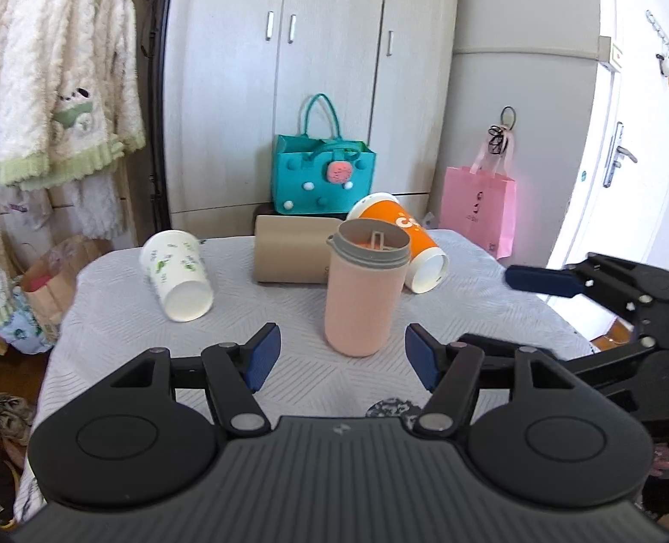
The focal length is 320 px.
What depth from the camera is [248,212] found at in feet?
3.37

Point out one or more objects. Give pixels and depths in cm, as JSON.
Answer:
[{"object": "beige cup", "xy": [293, 256], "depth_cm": 32.9}, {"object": "pink bag", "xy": [479, 213], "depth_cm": 96.5}, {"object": "teal bag", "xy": [323, 179], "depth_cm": 86.8}, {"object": "white leaf-print cup", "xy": [177, 275], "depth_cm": 26.7}, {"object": "orange cup", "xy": [420, 238], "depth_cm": 36.5}, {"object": "white tablecloth", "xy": [121, 325], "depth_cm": 26.6}]

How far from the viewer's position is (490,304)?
0.37 m

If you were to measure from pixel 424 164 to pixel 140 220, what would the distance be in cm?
114.6

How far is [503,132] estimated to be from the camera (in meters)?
0.85

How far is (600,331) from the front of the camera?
124.8cm

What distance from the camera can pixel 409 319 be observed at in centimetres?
33.1

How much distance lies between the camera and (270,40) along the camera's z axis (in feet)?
2.47

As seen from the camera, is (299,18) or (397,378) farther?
(299,18)

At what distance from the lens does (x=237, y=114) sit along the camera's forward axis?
2.776ft

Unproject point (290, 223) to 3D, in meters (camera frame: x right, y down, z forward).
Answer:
(-0.047, -0.051, 0.338)

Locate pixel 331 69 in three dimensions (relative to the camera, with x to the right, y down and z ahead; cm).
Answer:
(-1.3, -64.2, 87.3)

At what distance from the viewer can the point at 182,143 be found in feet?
2.70

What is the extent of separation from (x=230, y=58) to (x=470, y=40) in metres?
0.89

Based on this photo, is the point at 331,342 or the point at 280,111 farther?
the point at 280,111

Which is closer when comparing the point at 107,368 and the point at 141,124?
the point at 107,368

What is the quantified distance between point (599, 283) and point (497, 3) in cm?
119.5

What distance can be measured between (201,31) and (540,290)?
98.6 centimetres
